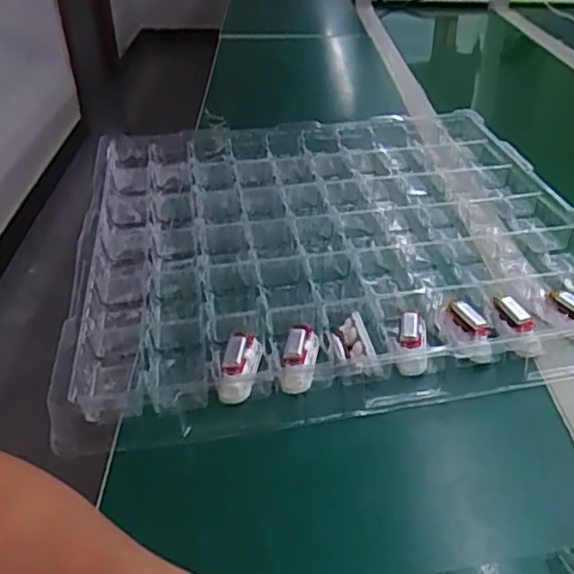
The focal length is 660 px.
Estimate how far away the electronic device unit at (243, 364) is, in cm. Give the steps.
Endpoints: (249, 332), (228, 404)
Physical size ≈ 5.3 cm
Size in pixels = sqrt((249 - 228)^2 + (404 - 332)^2) = 75 px
Depth = focal length * physical size / size in pixels = 660 * 5.3 / 75 = 46.6 cm
